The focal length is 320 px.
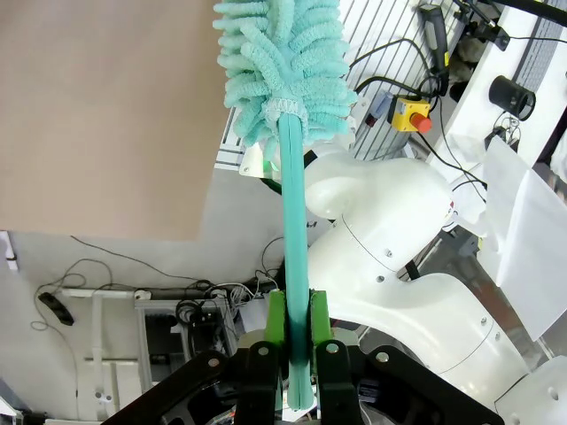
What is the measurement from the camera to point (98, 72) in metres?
0.340

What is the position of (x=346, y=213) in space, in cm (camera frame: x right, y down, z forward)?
(7.5, -0.6, 41.1)

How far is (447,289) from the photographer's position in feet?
1.199

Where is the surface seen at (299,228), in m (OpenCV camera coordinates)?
(0.004, 0.004, 0.132)

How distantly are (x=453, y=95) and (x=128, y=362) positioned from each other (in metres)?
2.852

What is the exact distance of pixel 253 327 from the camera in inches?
79.49

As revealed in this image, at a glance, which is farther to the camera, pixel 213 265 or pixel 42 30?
pixel 213 265

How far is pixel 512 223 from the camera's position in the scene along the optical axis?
0.636 meters

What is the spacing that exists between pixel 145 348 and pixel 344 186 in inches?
62.37

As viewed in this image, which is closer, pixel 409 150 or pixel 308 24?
pixel 308 24

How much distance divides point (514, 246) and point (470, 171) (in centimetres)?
24.5

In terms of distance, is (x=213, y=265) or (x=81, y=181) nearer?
(x=81, y=181)

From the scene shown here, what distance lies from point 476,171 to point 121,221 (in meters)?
0.824

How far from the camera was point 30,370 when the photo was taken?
2.020 meters

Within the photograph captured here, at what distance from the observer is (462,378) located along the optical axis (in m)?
0.326

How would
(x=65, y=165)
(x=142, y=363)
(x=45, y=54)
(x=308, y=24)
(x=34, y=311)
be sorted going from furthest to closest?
(x=34, y=311) > (x=142, y=363) > (x=65, y=165) > (x=45, y=54) > (x=308, y=24)

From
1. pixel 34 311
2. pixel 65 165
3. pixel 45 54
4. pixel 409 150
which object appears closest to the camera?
pixel 45 54

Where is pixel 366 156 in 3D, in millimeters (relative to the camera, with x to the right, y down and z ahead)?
(197, -157, 787)

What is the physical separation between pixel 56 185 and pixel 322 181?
0.416 metres

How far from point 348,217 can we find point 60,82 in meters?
0.426

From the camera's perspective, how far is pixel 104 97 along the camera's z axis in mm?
365

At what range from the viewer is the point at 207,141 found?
470 mm

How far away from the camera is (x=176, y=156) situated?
468 mm
